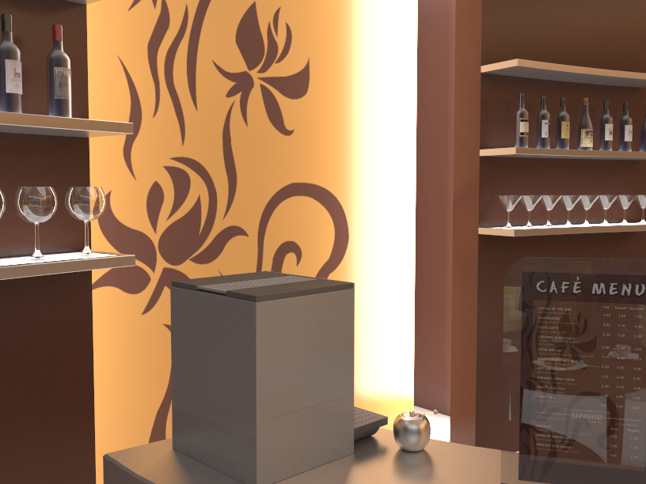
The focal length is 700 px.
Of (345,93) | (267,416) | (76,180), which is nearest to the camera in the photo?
(267,416)

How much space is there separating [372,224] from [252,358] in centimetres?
322

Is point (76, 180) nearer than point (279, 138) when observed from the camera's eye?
Yes

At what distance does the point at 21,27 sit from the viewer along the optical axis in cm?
216

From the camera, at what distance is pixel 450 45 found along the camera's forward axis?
4.88 metres

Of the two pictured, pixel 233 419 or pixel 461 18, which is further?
pixel 461 18

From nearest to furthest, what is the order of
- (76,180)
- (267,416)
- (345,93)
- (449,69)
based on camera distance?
(267,416), (76,180), (345,93), (449,69)

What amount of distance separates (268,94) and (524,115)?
53.8 inches

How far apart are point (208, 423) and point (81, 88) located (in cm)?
146

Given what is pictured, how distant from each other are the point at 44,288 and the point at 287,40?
2.16 m

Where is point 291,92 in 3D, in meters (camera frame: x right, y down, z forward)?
(-0.17, -0.84, 3.91)

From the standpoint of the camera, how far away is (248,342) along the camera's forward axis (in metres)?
1.22

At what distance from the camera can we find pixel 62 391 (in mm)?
2336

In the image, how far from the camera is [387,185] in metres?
4.45

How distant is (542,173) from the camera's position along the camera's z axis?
4076 mm

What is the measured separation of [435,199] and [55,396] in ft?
10.9

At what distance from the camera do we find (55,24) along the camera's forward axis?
2.11 meters

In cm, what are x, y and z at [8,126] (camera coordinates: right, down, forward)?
(-87, -32, 192)

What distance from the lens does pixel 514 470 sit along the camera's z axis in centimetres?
116

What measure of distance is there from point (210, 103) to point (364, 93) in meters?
1.11

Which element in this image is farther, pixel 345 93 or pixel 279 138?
pixel 345 93

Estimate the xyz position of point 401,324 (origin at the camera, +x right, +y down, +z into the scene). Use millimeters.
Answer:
(513, 540, 4612)

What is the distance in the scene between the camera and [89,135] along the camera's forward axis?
227 centimetres
